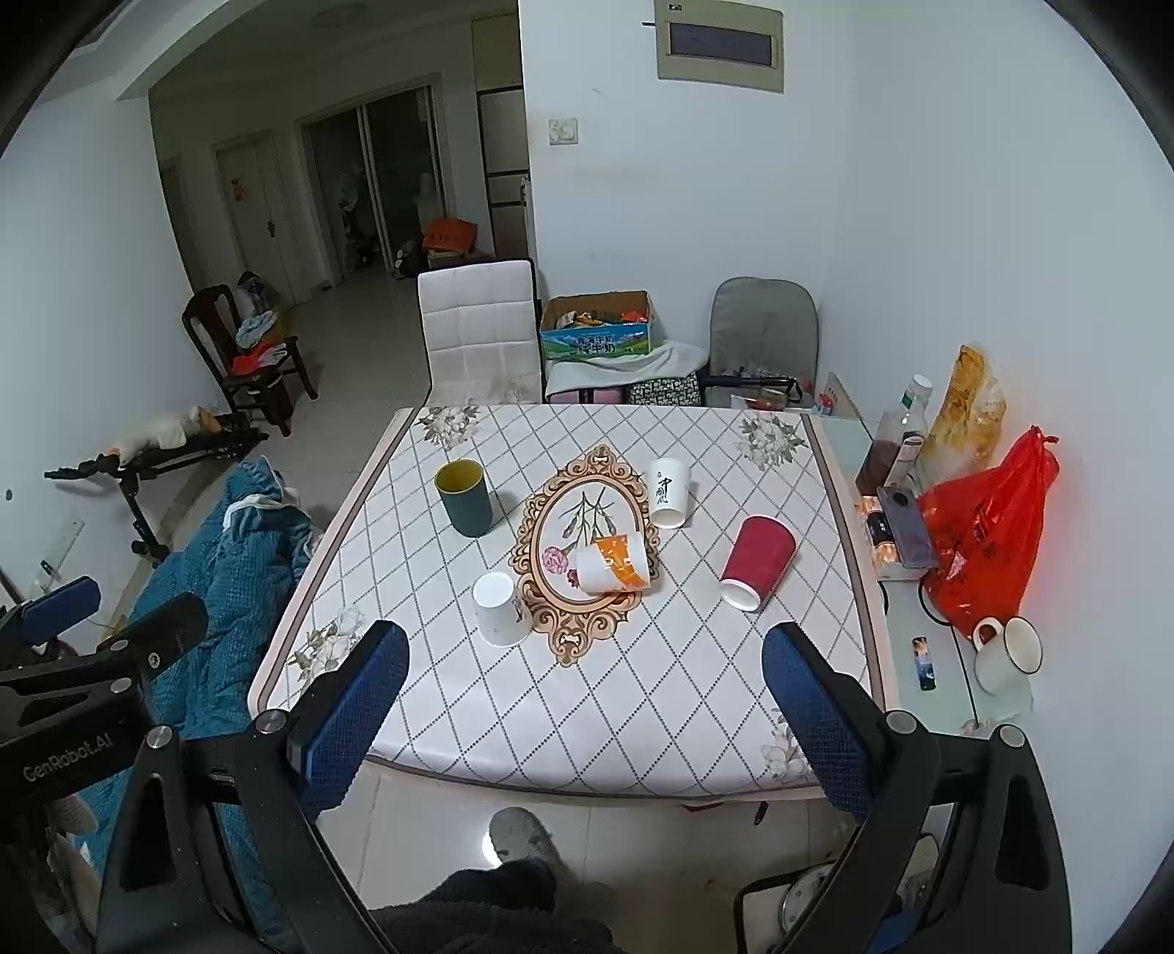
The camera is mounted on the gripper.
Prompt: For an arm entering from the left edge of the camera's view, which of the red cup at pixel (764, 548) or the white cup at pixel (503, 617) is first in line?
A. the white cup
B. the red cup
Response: A.

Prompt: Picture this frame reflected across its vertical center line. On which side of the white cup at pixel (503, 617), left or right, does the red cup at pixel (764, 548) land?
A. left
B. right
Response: A.

